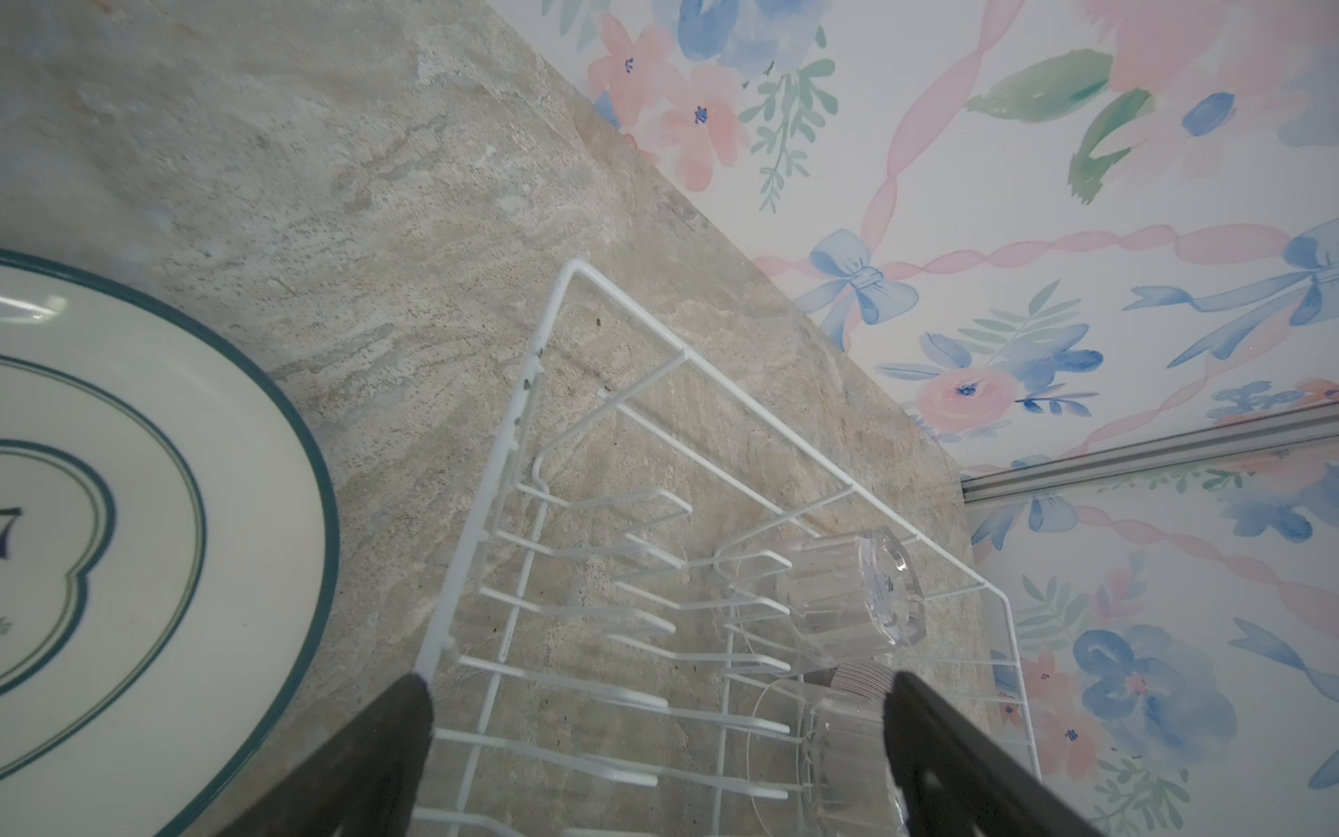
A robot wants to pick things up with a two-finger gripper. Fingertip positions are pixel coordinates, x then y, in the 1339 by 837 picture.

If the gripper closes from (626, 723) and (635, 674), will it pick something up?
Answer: Yes

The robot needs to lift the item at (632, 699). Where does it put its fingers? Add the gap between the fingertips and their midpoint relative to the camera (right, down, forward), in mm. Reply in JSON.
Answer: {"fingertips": [[620, 730], [632, 665]], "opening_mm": 30, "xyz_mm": [-18, 141, 264]}

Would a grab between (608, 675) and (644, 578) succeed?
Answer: No

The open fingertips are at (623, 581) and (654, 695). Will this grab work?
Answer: No

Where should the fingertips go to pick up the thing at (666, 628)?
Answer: [[635, 598], [646, 674]]

